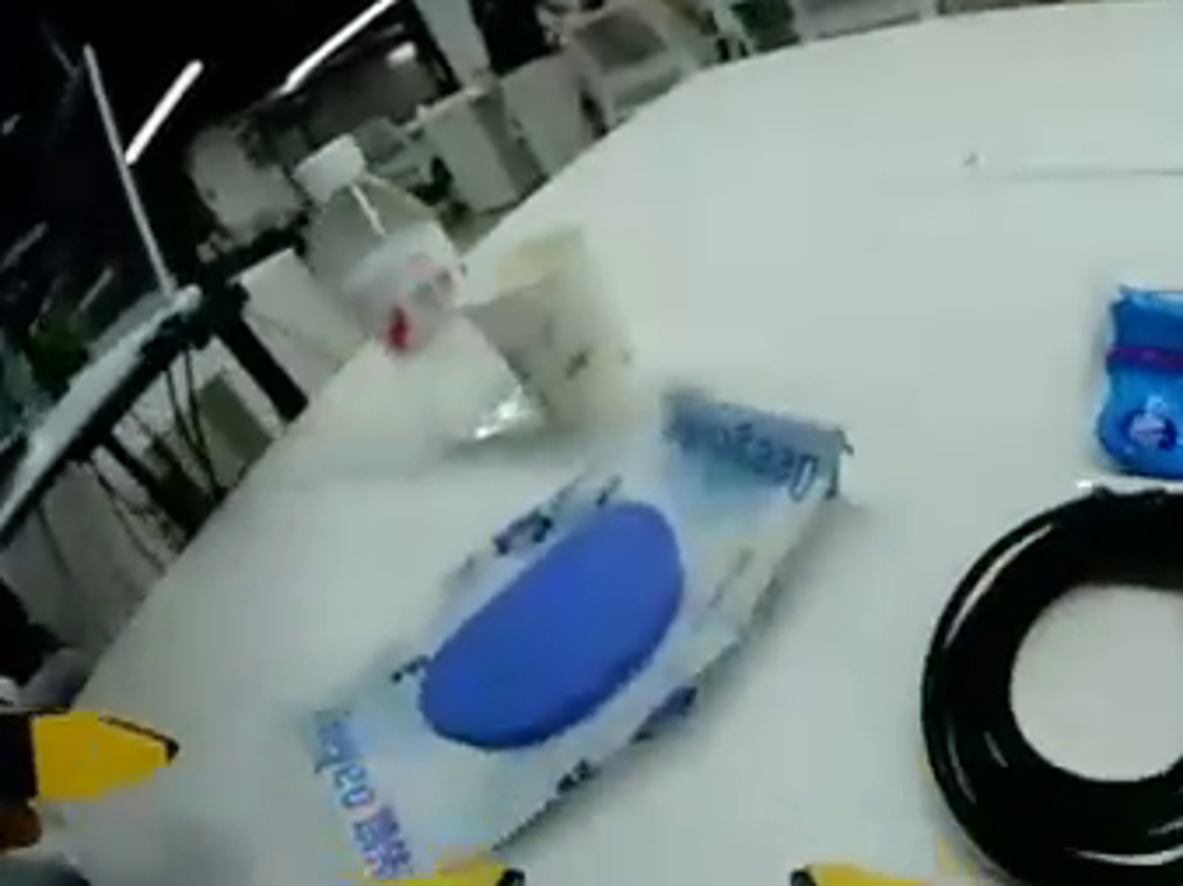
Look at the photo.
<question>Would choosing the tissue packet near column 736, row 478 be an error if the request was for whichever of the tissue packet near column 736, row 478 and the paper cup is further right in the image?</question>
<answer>no</answer>
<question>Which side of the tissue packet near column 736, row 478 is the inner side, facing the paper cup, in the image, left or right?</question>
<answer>left</answer>
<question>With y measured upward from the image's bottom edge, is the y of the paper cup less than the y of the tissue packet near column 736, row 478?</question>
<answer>no</answer>
